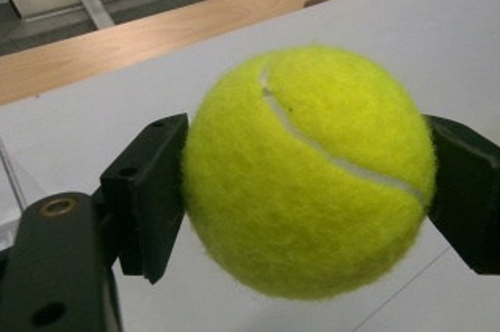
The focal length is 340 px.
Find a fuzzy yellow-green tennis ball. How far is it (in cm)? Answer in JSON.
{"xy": [309, 165], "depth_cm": 7.4}
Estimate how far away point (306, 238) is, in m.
0.077
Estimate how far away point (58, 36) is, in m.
1.391
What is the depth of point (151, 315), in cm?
20.2
